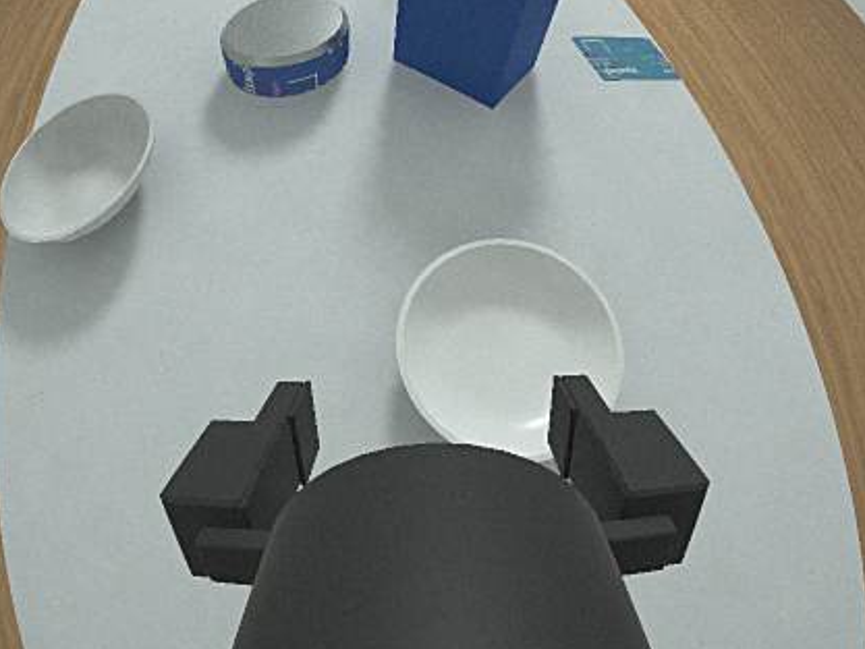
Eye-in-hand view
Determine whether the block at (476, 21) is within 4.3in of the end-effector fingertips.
Nope.
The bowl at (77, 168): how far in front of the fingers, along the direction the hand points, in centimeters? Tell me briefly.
Looking down the gripper's axis, the fingertips are behind the bowl at (77, 168) by 14.8cm.
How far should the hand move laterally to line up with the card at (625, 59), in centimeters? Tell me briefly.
Measured left/right from the fingertips, the card at (625, 59) sits 15.9cm right.
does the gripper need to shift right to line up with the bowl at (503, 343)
Yep.
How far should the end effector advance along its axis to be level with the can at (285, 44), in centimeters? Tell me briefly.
The approach-axis offset between the TCP and the can at (285, 44) is 17.6cm.
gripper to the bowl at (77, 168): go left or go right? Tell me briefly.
For alignment with the bowl at (77, 168), the direction of travel is left.
